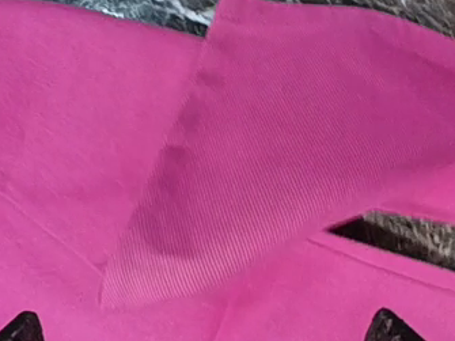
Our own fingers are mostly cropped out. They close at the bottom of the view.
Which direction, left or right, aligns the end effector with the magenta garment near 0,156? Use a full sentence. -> The side of the gripper that the magenta garment near 0,156 is on is the left.
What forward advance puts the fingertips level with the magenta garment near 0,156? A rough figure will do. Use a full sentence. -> The forward offset of the magenta garment near 0,156 from the gripper's fingertips along the approach axis is 15 centimetres.
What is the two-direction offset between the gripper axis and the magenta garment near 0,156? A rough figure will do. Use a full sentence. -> In the gripper's own frame, pointing the fingers straight at the magenta garment near 0,156 calls for a shift of 12 centimetres to the left and 5 centimetres down.
